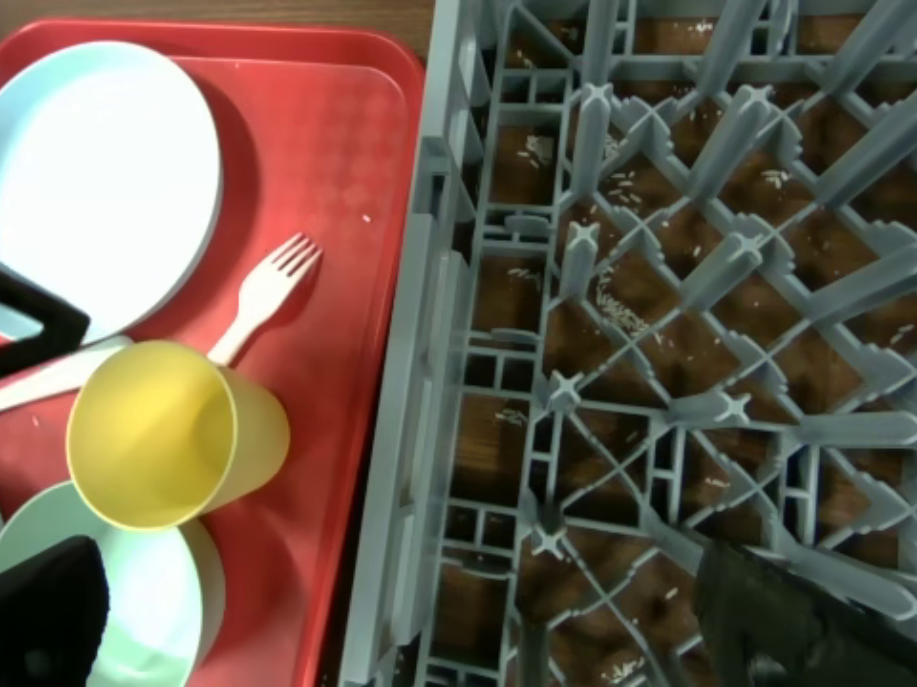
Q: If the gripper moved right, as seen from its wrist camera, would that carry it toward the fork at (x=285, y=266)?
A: no
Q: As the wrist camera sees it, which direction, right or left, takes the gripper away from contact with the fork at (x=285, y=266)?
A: right
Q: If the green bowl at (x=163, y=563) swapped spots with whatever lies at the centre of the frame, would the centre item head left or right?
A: left
